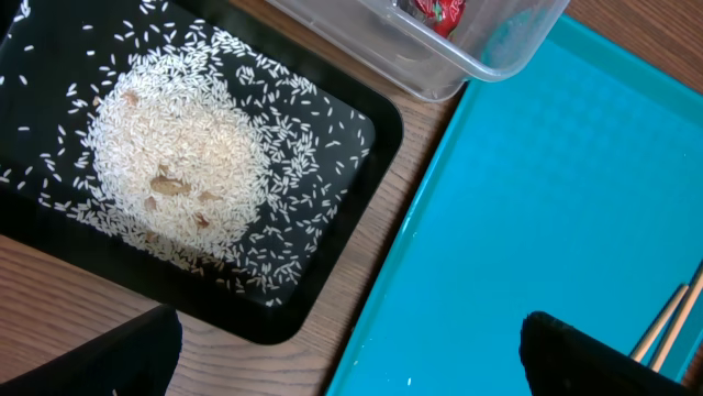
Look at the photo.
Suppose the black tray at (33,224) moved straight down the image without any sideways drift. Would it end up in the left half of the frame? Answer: yes
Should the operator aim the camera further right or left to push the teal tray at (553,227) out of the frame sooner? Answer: left
